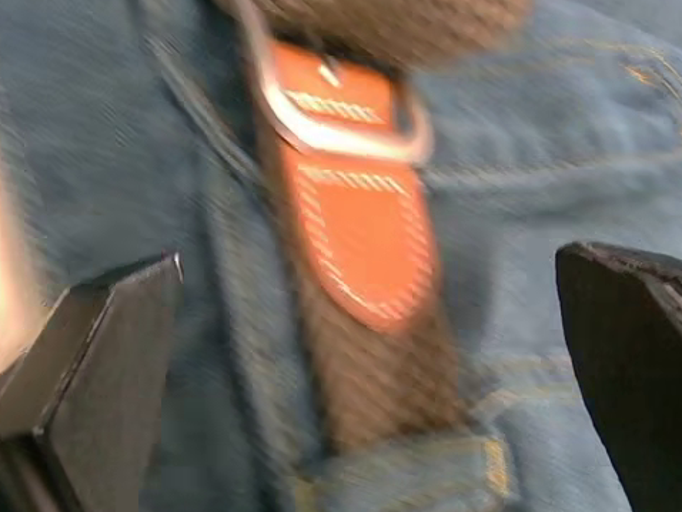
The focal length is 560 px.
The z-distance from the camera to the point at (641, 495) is 0.076 m.
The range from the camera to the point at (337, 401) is 0.109 m.
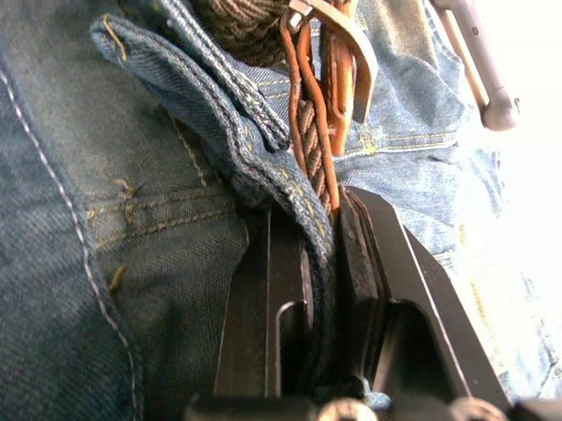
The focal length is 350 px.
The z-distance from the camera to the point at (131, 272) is 0.079 m.
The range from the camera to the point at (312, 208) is 0.069 m.
